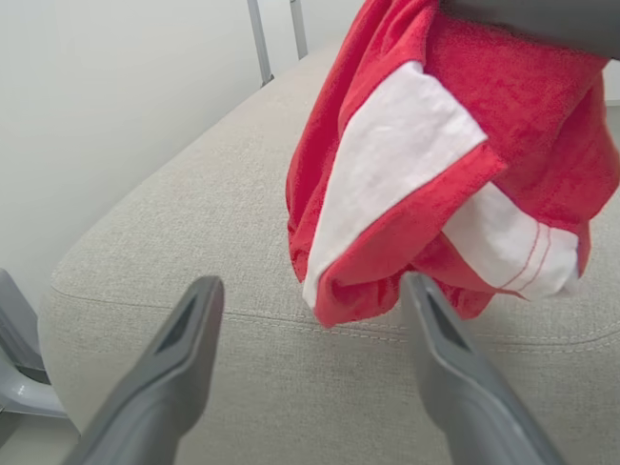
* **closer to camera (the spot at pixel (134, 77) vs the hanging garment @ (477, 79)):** hanging garment @ (477, 79)
